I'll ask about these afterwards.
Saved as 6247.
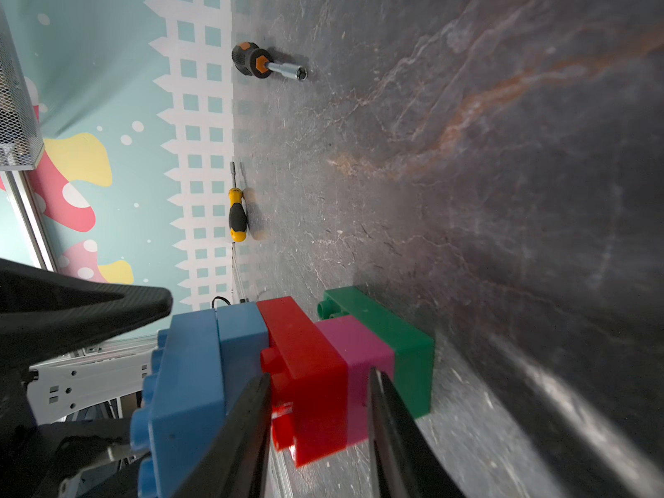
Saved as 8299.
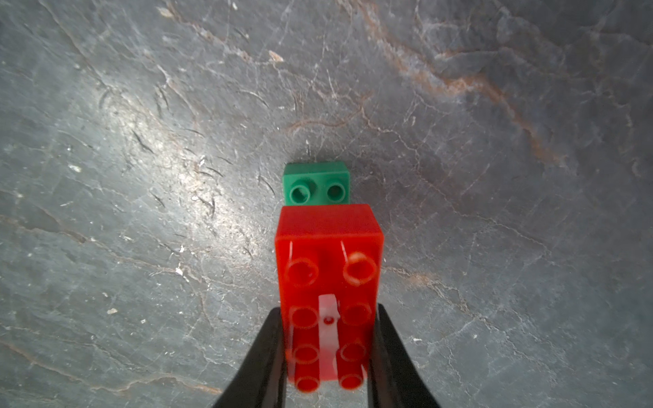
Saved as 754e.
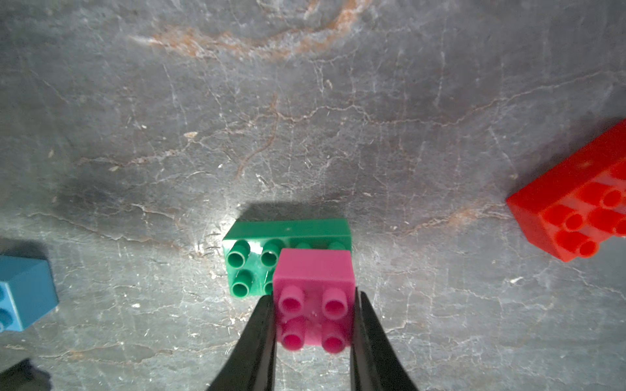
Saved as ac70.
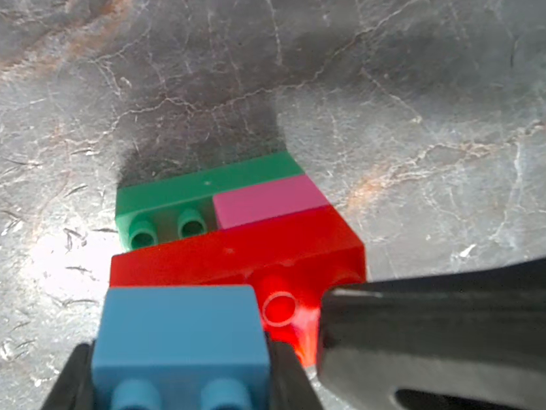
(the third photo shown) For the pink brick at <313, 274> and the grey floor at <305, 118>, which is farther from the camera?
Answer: the grey floor
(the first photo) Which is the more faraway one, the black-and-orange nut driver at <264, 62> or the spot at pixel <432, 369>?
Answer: the black-and-orange nut driver at <264, 62>
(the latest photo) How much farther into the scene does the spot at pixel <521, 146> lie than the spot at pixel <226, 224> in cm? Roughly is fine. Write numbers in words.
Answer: six centimetres
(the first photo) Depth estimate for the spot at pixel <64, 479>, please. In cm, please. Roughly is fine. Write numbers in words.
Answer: eleven centimetres
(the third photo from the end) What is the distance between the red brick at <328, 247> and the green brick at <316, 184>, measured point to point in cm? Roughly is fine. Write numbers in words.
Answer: four centimetres
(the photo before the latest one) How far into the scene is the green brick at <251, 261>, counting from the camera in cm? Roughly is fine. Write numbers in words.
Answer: eleven centimetres
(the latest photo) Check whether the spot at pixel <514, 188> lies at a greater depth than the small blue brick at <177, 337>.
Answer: yes
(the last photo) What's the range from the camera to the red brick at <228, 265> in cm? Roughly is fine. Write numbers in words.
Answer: twelve centimetres
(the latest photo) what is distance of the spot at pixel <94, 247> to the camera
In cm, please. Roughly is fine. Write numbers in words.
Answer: sixteen centimetres
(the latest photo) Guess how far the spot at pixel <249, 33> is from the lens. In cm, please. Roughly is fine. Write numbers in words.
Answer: fourteen centimetres
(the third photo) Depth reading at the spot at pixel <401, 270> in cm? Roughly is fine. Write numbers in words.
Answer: thirteen centimetres
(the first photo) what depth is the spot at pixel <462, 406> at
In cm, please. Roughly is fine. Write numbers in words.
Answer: ten centimetres
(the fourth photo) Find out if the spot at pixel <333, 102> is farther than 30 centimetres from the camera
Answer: no
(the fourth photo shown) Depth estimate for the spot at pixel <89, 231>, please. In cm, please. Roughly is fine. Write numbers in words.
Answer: fifteen centimetres
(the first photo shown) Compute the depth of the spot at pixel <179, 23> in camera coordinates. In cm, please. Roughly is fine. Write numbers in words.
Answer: fifty-two centimetres
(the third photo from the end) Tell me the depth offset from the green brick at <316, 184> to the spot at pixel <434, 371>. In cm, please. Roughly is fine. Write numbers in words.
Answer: nine centimetres
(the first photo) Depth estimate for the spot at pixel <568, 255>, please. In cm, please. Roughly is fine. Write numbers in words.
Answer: seven centimetres
